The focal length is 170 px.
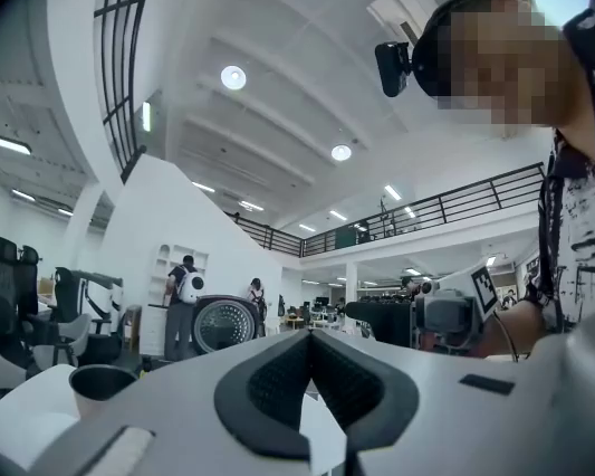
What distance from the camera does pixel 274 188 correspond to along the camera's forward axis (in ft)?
26.602

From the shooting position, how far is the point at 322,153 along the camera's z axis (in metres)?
6.017

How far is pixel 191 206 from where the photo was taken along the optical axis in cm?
334.1

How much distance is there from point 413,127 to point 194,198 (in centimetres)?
637.3

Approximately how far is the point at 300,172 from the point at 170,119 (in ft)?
16.882

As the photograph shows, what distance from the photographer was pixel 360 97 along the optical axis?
12.524 ft

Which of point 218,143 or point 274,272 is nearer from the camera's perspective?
point 274,272

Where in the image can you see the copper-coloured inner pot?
(101, 384)

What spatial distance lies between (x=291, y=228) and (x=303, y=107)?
21.937ft

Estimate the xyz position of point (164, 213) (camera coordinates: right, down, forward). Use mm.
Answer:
(-2672, -508, 2929)

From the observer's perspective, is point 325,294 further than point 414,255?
Yes

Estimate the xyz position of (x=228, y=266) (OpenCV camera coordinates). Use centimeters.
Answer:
(-153.3, 61.9, 356.7)

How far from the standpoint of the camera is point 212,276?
128.37 inches

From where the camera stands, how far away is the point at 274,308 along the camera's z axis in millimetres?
4065

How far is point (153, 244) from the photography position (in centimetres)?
265.8

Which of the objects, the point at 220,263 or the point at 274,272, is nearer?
the point at 220,263

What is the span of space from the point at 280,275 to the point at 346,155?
12.286ft

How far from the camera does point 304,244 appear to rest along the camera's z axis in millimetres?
7283
